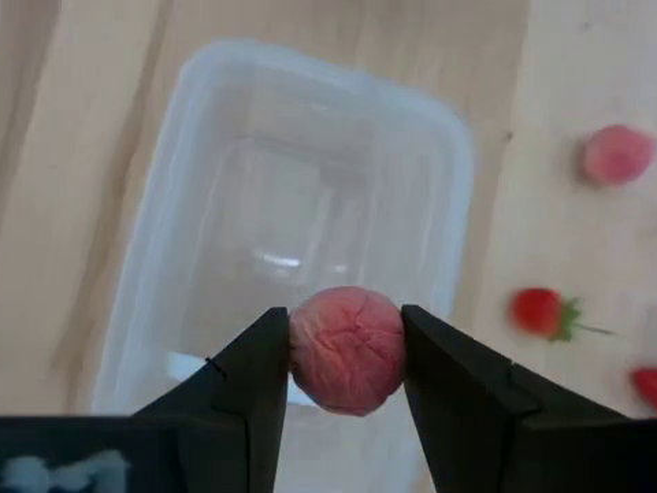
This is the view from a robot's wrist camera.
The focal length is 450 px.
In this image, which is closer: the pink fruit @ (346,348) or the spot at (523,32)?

Closer: the pink fruit @ (346,348)

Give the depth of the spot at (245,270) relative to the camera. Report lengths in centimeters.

Roughly 21.1 centimeters from the viewpoint.

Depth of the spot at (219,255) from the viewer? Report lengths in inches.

Somewhere near 8.2 inches.

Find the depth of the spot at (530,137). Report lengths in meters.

The spot at (530,137) sits about 0.254 meters away.

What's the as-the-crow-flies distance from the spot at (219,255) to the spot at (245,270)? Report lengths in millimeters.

14 millimeters or so.

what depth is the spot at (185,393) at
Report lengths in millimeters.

I'd estimate 62 millimeters.

